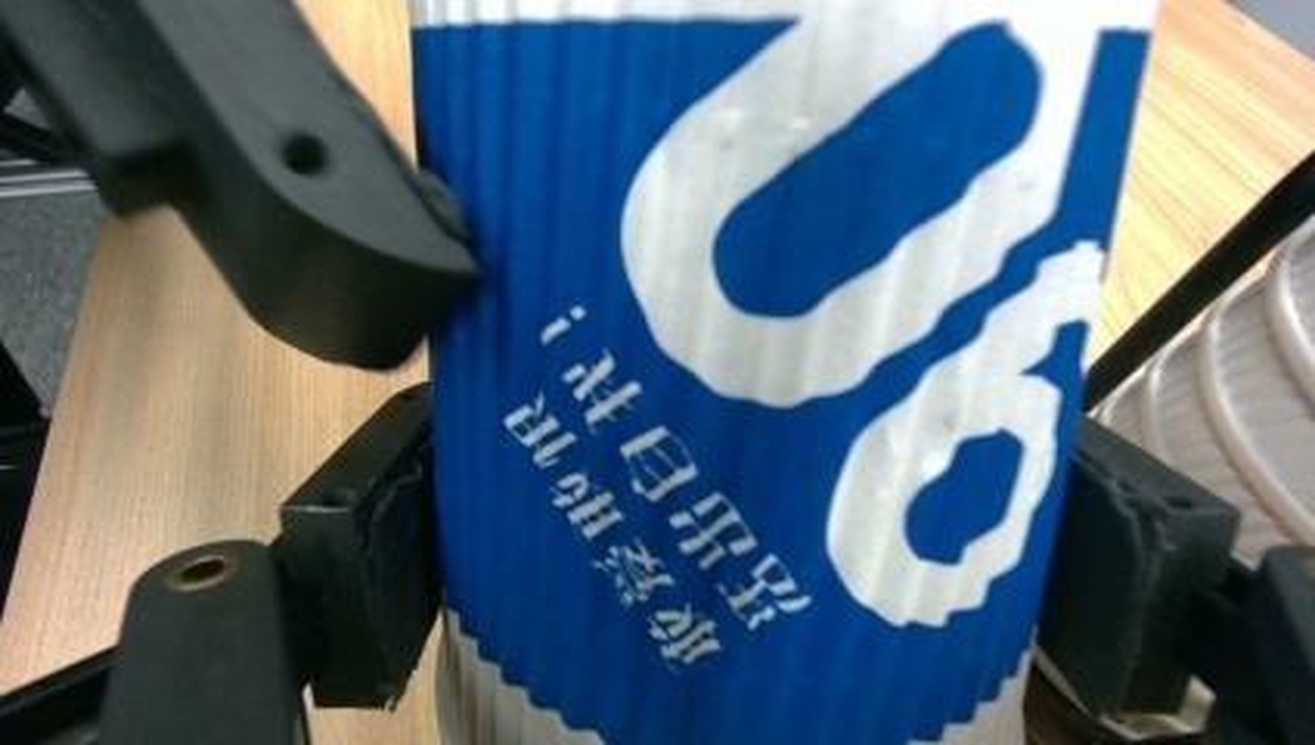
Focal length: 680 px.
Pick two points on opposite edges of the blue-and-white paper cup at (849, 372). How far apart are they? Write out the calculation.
True size ≈ 5.3 cm
Opposite edges: (435, 372), (1080, 372)
Apparent size = 1080 − 435 = 645 px
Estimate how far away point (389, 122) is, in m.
0.274
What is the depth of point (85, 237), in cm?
103.5
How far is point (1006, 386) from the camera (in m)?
0.050
